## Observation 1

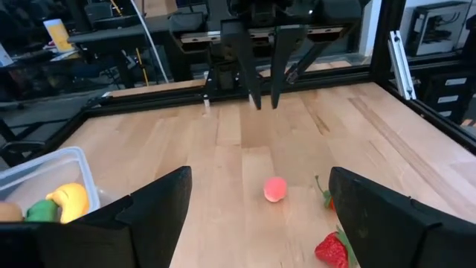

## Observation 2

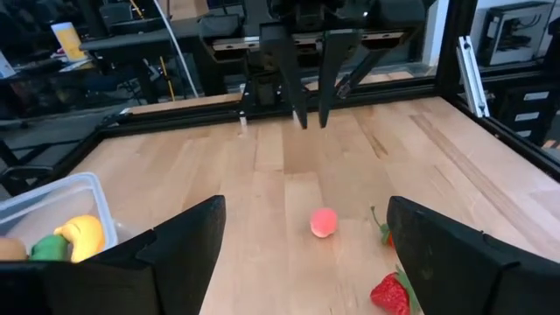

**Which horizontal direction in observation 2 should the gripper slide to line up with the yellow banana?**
left

